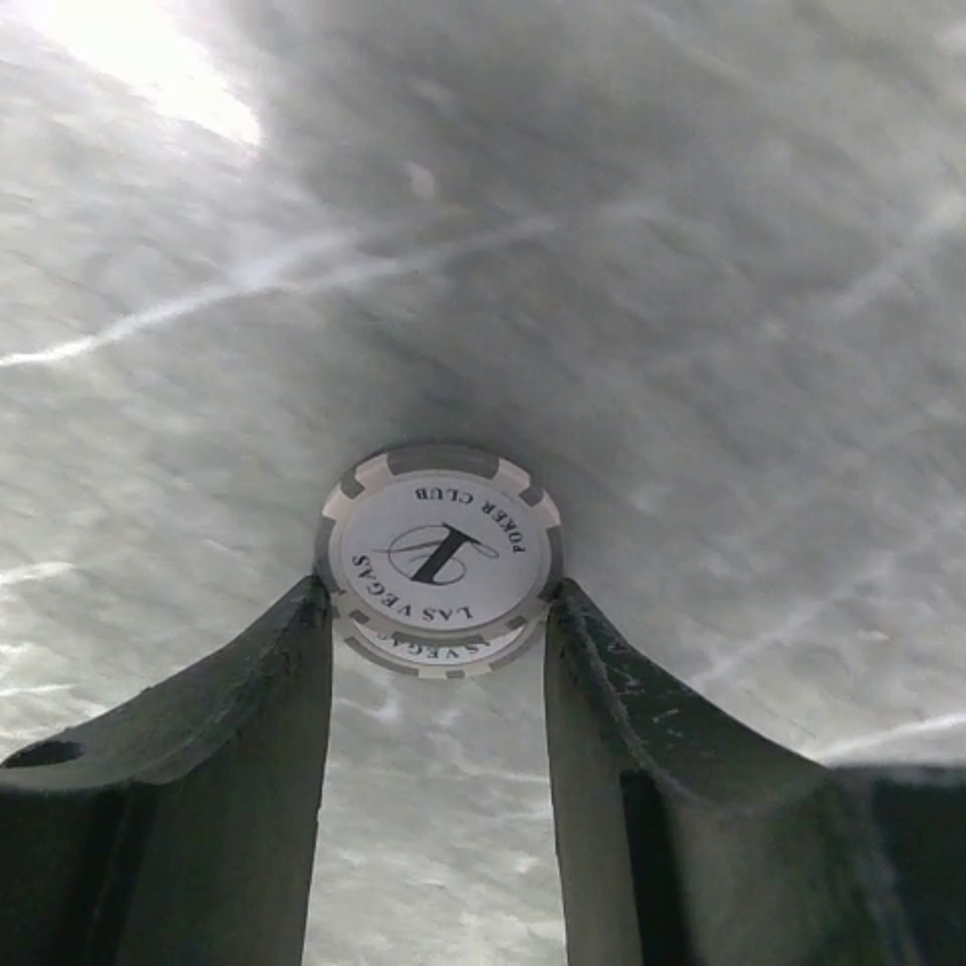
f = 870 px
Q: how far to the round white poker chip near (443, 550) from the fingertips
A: 1.3 cm
